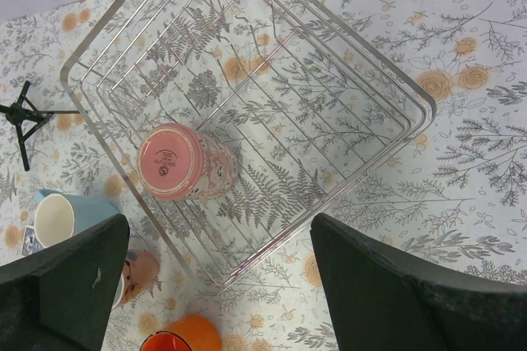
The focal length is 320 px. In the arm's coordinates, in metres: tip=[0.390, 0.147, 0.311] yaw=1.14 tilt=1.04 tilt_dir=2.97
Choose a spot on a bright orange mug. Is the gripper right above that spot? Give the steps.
Bright orange mug: at (191, 338)
Going straight down, the gripper lands at: (312, 217)
Error right in the picture ≈ -0.146 m
Error up in the picture ≈ -0.154 m
Picture right, in the arm's axes = (cos(yaw), sin(yaw)) = (cos(1.14), sin(1.14)) = (0.418, 0.909)
Picture up, in the arm's axes = (-sin(yaw), cos(yaw)) = (-0.909, 0.418)
Move = error right · picture right + error up · picture up = -0.146 · (0.418, 0.909) + (-0.154) · (-0.909, 0.418) = (0.079, -0.197) m
New position = tip + move = (0.390, 0.147) + (0.079, -0.197) = (0.469, -0.050) m
Length of the move = √(0.079² + (-0.197)²) = 0.212 m
Lined up (within 0.02 m)? 0.212 ≥ 0.02, so no
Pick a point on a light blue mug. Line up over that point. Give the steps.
Light blue mug: at (68, 213)
Going straight down, the gripper lands at: (312, 217)
Error right in the picture ≈ -0.343 m
Error up in the picture ≈ 0.006 m
Picture right, in the arm's axes = (cos(yaw), sin(yaw)) = (cos(1.14), sin(1.14)) = (0.418, 0.909)
Picture up, in the arm's axes = (-sin(yaw), cos(yaw)) = (-0.909, 0.418)
Move = error right · picture right + error up · picture up = -0.343 · (0.418, 0.909) + 0.006 · (-0.909, 0.418) = (-0.149, -0.309) m
New position = tip + move = (0.390, 0.147) + (-0.149, -0.309) = (0.241, -0.162) m
Length of the move = √((-0.149)² + (-0.309)²) = 0.343 m
Lined up already (within 0.02 m)? 0.343 ≥ 0.02, so no
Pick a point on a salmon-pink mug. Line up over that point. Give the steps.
Salmon-pink mug: at (186, 162)
Going straight down, the gripper lands at: (312, 217)
Error right in the picture ≈ -0.109 m
Error up in the picture ≈ 0.059 m
Picture right, in the arm's axes = (cos(yaw), sin(yaw)) = (cos(1.14), sin(1.14)) = (0.418, 0.909)
Picture up, in the arm's axes = (-sin(yaw), cos(yaw)) = (-0.909, 0.418)
Move = error right · picture right + error up · picture up = -0.109 · (0.418, 0.909) + 0.059 · (-0.909, 0.418) = (-0.099, -0.074) m
New position = tip + move = (0.390, 0.147) + (-0.099, -0.074) = (0.291, 0.073) m
Length of the move = √((-0.099)² + (-0.074)²) = 0.124 m
Lined up already (within 0.02 m)? 0.124 ≥ 0.02, so no
